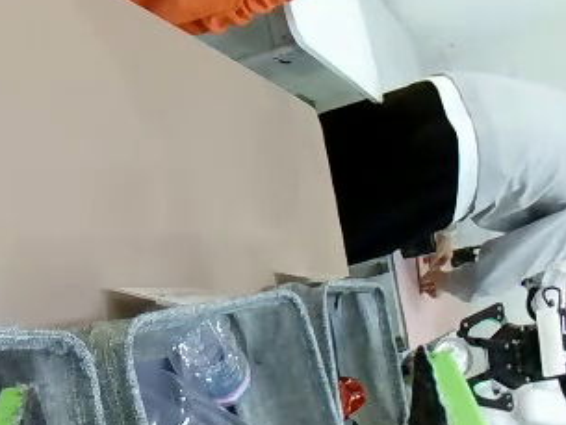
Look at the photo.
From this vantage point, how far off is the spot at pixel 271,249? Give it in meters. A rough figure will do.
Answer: 0.86
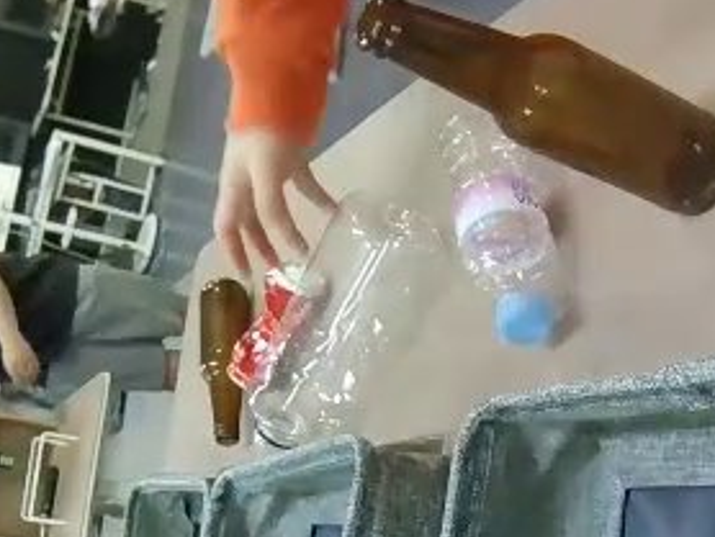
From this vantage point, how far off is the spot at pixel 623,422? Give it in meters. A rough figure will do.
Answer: 0.42
